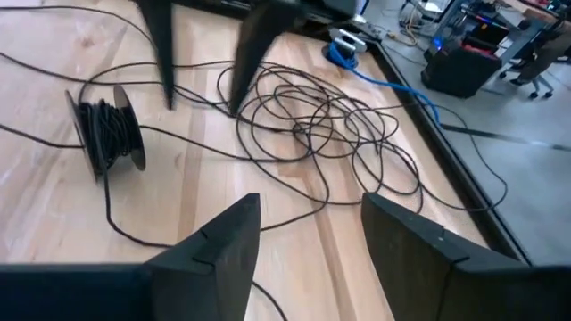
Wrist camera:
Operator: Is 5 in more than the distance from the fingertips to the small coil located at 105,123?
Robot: no
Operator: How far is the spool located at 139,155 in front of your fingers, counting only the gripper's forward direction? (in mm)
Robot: Approx. 110 mm.
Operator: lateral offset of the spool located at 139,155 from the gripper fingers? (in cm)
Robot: Around 12.1 cm left.
